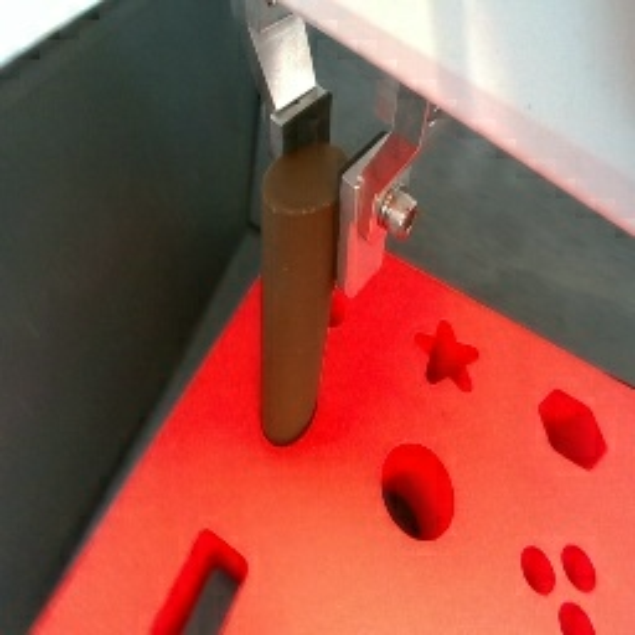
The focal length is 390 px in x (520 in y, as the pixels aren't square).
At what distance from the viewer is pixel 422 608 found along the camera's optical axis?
0.158 meters

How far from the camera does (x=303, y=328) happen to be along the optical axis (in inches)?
5.42

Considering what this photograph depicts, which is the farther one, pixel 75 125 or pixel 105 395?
pixel 105 395

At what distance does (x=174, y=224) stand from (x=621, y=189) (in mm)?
220

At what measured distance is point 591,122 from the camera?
6.3 centimetres

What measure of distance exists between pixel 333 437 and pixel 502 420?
0.092 m

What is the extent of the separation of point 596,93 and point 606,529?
0.184 m

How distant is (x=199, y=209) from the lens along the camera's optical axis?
0.837ft

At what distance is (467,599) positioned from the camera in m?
0.161

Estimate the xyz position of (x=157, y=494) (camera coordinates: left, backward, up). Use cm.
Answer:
(6.7, -16.9, -5.9)

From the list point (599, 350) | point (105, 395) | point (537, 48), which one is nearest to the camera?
point (537, 48)

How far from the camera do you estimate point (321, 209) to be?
4.39 inches

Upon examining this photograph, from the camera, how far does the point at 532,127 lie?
68mm

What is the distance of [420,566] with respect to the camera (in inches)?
6.52

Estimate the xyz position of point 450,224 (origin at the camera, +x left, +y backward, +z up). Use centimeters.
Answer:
(-10.6, -29.2, 5.3)

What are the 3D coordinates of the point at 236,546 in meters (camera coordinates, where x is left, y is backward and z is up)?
(0.031, -0.162, -0.073)

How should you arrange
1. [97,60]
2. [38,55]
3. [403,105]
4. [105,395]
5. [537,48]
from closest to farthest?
[537,48]
[403,105]
[38,55]
[97,60]
[105,395]

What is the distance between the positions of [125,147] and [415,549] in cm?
20.0

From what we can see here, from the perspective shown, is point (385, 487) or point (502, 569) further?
point (385, 487)

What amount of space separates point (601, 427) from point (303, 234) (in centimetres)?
19.7

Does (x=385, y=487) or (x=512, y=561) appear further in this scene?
(x=385, y=487)

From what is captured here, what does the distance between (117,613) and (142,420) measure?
0.094 metres

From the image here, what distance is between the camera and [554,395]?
21.9 cm
